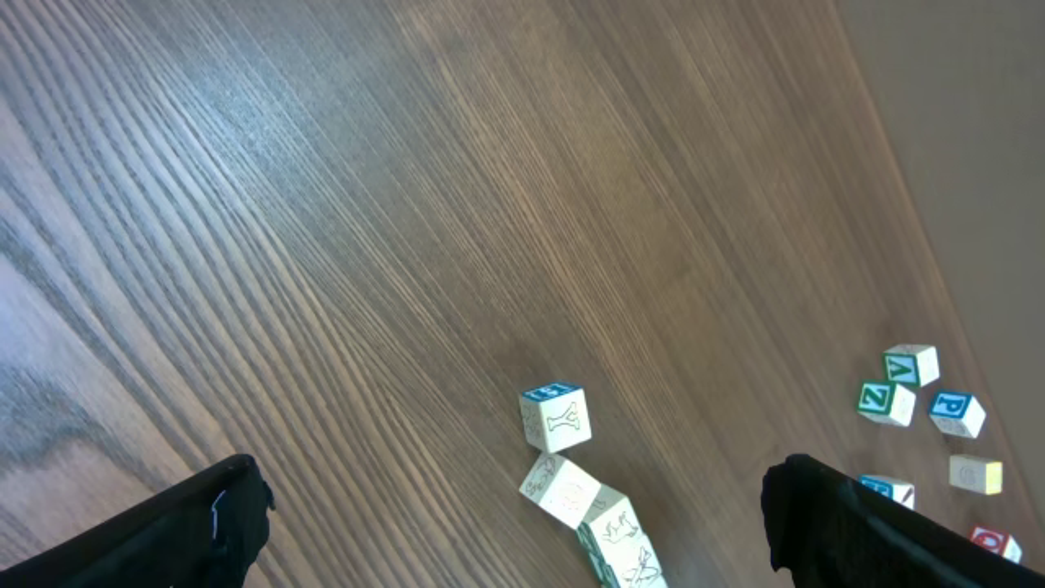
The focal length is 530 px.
Prompt: What's the camera depth reading for the blue-marked cube seen at (911, 360)?
A) 46.1cm
B) 25.2cm
Response: A

Prompt: Give the 3D distance separating the blue-marked cube seen at (911, 360) and the animal-marked cube seen at (552, 405).
A) 151.4cm
B) 36.4cm
C) 74.3cm
Response: B

Prompt: For the animal-marked cube seen at (552, 405), is its width over 2cm?
A) Yes
B) No
Response: A

